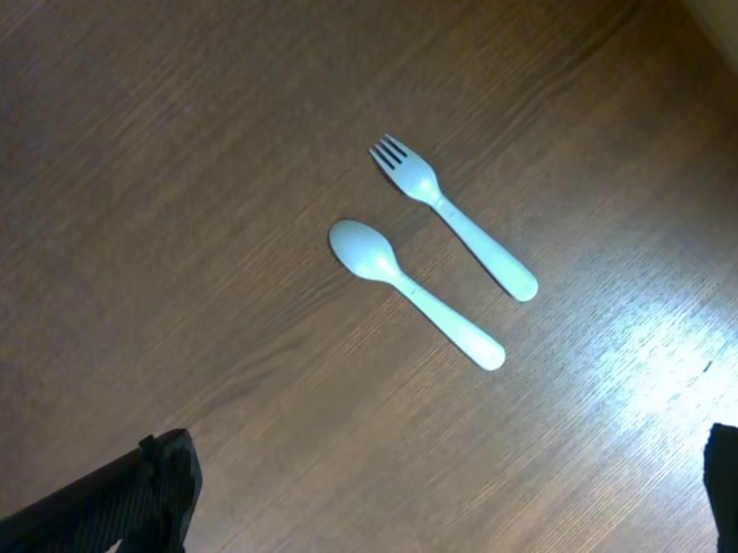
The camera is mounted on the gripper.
Where does the fork at (403, 166) sit laterally compared with the fingertips? (Unit: cm) Leave out the unit. Use signs: + is right. -2.6
Determine whether the white spoon at (362, 248) is within 40cm of the end-effector fingertips. (Y/N) Y
Give the along-axis distance from the fingertip plane to the fork at (403, 166). (Unit: cm) Leave out the unit. 27.9
